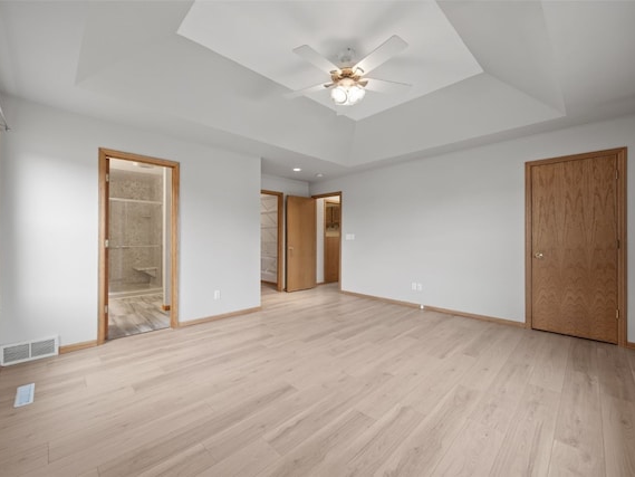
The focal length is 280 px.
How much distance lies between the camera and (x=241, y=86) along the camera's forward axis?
2.97 metres

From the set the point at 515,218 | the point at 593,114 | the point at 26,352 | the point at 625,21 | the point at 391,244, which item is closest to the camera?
the point at 625,21

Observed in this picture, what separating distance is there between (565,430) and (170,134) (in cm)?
439

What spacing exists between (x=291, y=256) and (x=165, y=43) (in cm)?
425

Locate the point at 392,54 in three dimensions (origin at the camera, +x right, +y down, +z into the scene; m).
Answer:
(0.57, -1.43, 2.22)

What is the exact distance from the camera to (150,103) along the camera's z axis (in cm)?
261

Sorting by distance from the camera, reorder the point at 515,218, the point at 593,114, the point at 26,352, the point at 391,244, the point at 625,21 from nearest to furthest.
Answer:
the point at 625,21 → the point at 26,352 → the point at 593,114 → the point at 515,218 → the point at 391,244

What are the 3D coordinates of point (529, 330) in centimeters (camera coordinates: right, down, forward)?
(264, 115, 370)

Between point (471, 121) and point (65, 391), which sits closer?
point (65, 391)

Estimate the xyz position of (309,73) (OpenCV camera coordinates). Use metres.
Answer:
(-0.09, -1.73, 2.94)

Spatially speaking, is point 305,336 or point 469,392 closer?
point 469,392

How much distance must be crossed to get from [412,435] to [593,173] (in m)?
3.59

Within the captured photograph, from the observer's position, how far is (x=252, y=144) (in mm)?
3728

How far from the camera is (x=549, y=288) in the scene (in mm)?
3608

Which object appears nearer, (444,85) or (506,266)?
(444,85)

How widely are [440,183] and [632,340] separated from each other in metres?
2.74

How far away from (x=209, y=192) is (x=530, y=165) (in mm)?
4203

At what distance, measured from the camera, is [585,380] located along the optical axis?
2.44 m

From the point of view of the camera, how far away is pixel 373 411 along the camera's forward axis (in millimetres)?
1923

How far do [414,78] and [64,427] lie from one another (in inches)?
164

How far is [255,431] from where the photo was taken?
5.51 feet

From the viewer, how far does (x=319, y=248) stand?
686 centimetres

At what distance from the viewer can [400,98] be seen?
3597mm
